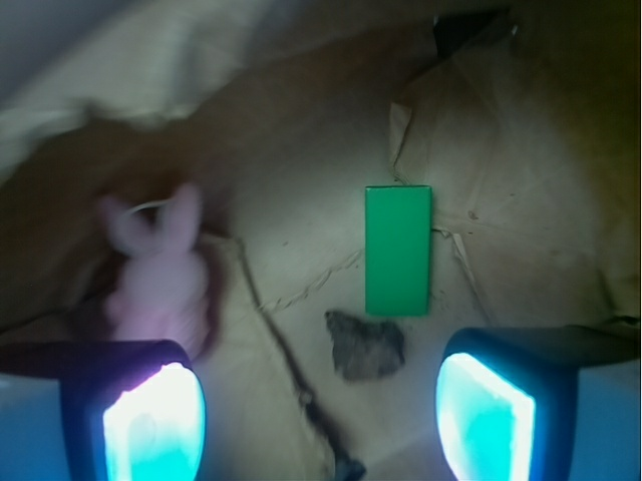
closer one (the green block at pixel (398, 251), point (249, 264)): the green block at pixel (398, 251)
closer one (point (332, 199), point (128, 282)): point (128, 282)
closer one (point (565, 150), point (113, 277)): point (565, 150)
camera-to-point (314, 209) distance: 6.8 in
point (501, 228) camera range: 6.1 in
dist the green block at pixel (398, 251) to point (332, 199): 1.7 in
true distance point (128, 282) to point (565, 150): 8.2 in
